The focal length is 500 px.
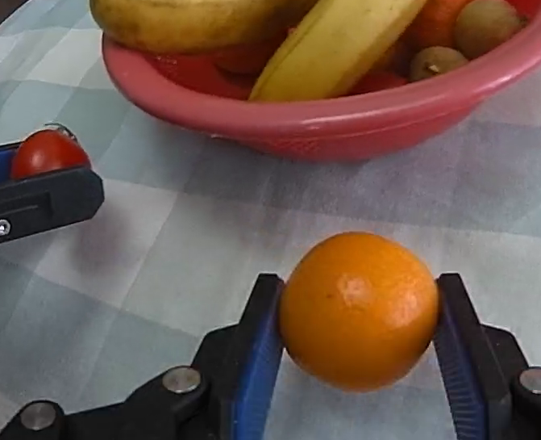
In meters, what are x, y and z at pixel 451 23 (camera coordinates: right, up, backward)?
(0.069, 0.076, -0.170)

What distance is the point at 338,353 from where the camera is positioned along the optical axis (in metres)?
0.10

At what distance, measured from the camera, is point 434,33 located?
17.3cm

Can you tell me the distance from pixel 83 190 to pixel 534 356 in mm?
150

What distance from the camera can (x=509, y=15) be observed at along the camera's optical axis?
5.92 inches

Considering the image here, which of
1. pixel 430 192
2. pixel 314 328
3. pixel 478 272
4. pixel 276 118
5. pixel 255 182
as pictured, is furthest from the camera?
pixel 255 182

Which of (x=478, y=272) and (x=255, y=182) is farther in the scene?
(x=255, y=182)

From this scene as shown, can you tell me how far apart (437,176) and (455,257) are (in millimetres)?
33

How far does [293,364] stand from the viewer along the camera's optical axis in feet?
0.48

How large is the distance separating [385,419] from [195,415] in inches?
2.88

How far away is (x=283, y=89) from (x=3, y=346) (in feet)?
0.51

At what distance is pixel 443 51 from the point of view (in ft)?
0.55

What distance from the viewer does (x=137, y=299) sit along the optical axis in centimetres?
17.8

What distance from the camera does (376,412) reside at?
0.13 meters

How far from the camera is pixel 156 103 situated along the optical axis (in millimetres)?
142

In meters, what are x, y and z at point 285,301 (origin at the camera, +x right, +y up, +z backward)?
(0.003, -0.018, -0.108)

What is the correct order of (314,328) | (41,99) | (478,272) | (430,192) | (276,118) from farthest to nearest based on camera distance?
1. (41,99)
2. (430,192)
3. (478,272)
4. (276,118)
5. (314,328)

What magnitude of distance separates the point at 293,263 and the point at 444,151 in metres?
0.07

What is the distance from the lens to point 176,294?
0.17m

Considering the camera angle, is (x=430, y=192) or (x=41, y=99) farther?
(x=41, y=99)

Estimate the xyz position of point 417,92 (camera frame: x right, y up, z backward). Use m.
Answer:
(0.036, 0.032, -0.116)

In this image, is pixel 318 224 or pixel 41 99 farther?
pixel 41 99

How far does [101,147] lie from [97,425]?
0.18 meters
